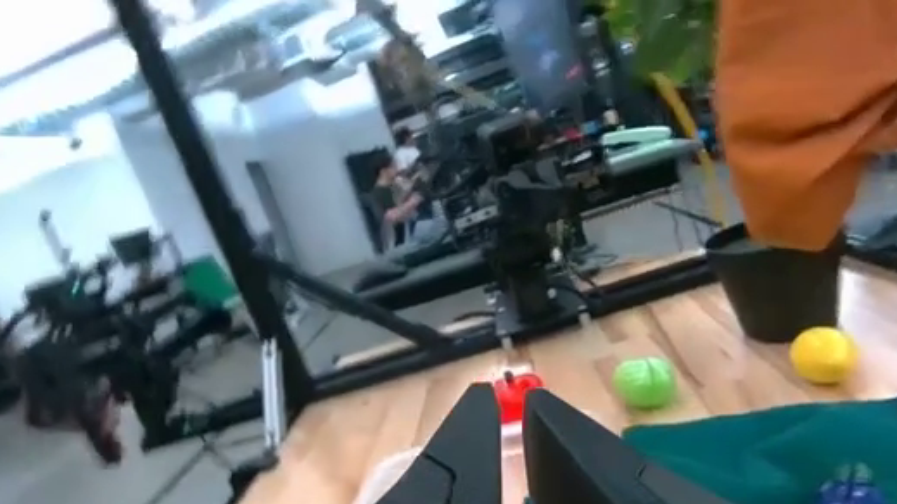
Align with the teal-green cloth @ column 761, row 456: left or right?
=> right
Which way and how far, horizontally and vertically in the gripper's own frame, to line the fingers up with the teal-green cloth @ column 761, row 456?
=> 180 millimeters right and 144 millimeters down
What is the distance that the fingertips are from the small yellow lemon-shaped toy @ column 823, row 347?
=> approx. 422 millimeters
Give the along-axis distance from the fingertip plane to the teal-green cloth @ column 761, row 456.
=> approx. 195 millimeters
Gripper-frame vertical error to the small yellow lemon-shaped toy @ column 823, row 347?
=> 117 millimeters down
